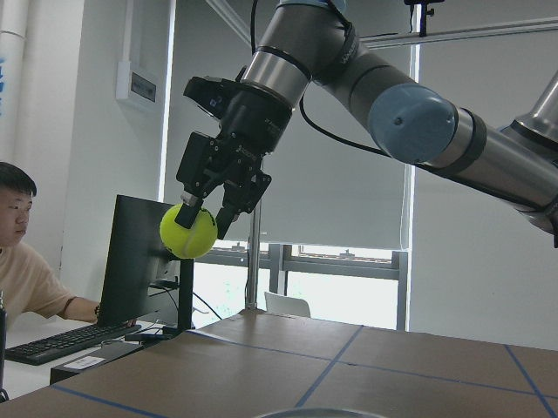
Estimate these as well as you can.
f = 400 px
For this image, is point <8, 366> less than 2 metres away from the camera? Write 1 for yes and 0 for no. 1
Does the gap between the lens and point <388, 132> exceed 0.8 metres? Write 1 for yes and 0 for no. 0
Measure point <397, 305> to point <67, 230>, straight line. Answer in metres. Measured point to point, point <397, 305> and point <67, 230> are 1.97 metres apart.
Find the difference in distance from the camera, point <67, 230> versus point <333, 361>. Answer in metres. The distance from the camera to point <67, 230> minus the distance to point <333, 361> comes out to 1.24 metres.
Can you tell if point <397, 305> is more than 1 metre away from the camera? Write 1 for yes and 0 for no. 1
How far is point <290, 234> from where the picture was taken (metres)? Point <290, 234> sits 2.64 metres from the camera.
